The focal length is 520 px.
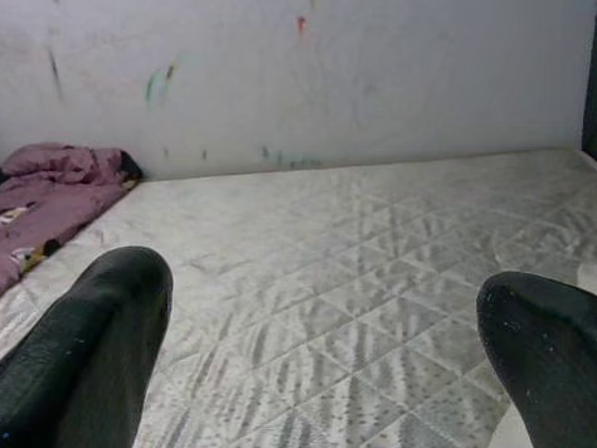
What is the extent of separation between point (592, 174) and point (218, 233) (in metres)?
0.855

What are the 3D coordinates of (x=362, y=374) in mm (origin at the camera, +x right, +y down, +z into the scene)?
(85, 202, 675)

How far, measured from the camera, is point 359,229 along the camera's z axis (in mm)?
1072

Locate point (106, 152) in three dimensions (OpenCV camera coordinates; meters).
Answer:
(-0.551, -0.202, 1.468)

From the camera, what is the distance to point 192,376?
27.98 inches

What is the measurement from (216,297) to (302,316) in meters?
0.176

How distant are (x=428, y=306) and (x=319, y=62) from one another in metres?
0.806

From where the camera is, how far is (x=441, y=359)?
0.683m

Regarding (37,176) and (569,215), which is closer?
(569,215)

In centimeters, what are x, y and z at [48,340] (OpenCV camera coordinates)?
(-3.3, 1.5, 6.7)

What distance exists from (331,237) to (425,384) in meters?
0.453

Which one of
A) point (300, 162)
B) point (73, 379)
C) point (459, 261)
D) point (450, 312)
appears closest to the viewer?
point (73, 379)

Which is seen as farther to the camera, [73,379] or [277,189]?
[277,189]

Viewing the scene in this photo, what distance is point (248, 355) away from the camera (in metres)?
0.739

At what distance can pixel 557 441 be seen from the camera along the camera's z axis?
0.251ft

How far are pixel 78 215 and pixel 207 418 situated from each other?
0.828 meters

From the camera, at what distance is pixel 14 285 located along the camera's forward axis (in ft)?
3.427

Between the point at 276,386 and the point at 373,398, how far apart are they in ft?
0.426

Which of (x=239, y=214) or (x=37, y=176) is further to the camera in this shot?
(x=37, y=176)

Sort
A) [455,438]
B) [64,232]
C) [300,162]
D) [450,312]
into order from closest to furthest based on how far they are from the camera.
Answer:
[455,438], [450,312], [64,232], [300,162]

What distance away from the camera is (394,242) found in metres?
1.001

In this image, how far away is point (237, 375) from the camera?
70.2 cm

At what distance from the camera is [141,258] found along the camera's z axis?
0.094 m
